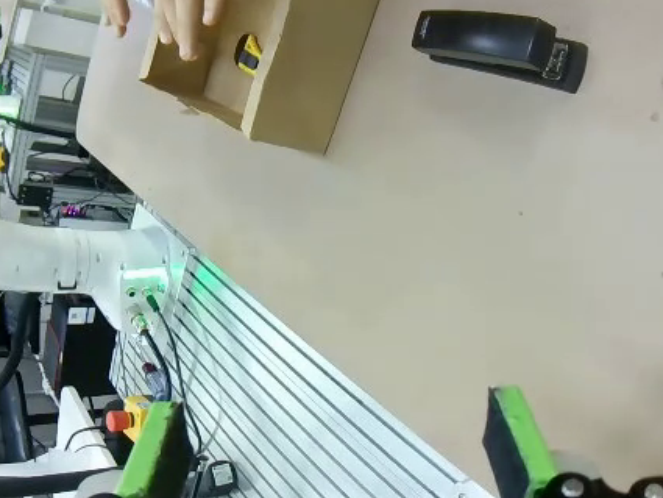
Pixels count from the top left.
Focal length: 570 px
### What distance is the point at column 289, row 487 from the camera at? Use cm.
70.9 centimeters.

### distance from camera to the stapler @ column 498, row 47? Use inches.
12.2 inches.

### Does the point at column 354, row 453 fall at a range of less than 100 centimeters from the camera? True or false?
True.

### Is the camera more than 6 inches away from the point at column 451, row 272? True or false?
True.

